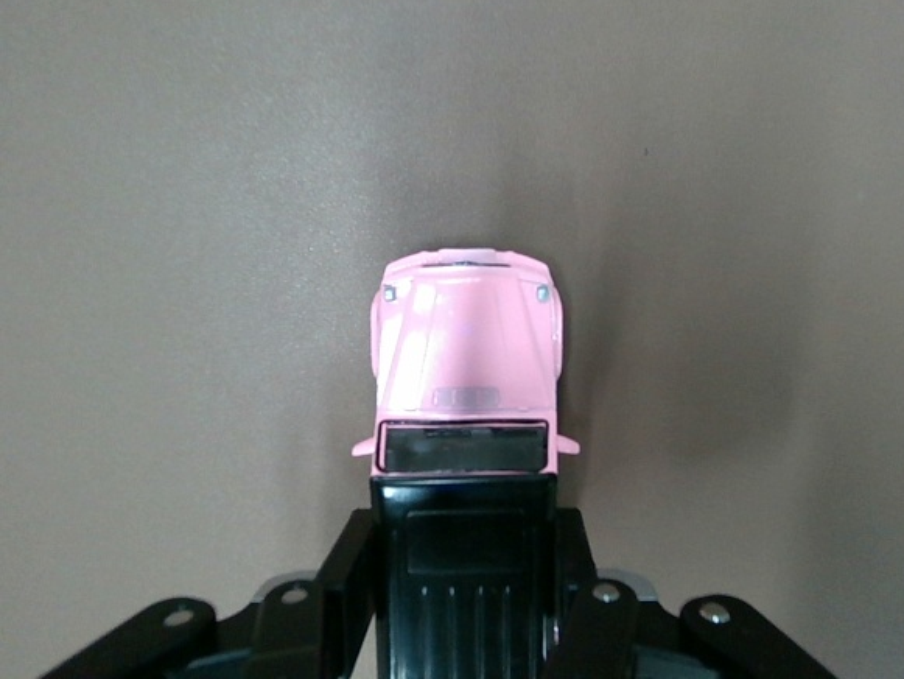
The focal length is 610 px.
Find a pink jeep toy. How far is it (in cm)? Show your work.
Position in the image: (464, 320)
Edge pixels: (462, 249), (466, 472)
Span in pixels = √((466 − 462)² + (472 − 249)²) = 223 px
Actual span ≈ 5.7 cm
Distance = focal length × actual span ÷ span in pixels = 610 × 5.7 ÷ 223 = 15.6 cm
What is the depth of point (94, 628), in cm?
18.6
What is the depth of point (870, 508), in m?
0.197
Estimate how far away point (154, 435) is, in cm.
18.0
